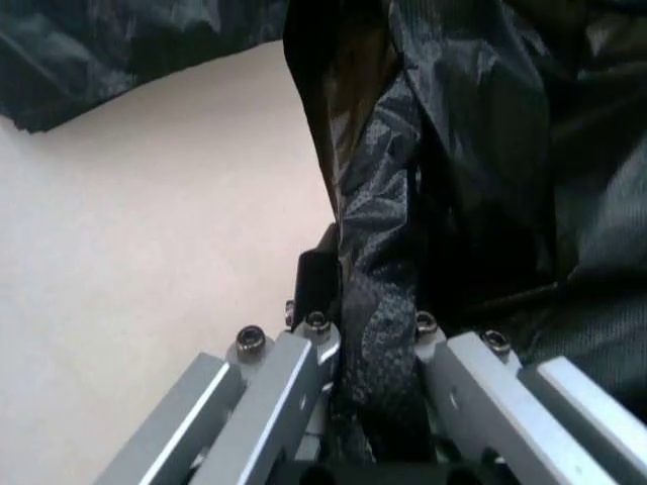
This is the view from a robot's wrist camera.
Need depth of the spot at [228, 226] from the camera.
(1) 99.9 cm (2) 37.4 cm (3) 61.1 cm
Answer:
2
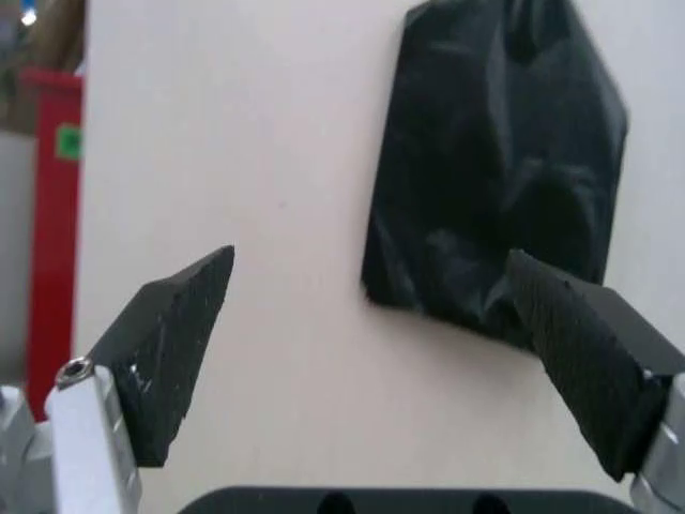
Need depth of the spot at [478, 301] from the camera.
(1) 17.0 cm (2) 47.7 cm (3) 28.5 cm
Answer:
2
